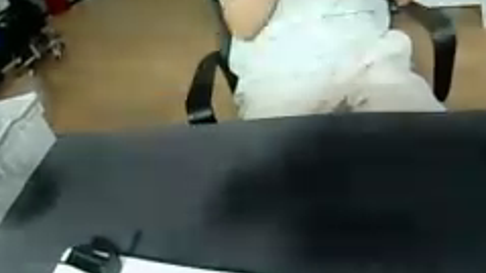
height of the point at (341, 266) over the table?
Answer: About 0.0 cm
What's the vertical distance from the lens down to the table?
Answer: About 26.9 cm
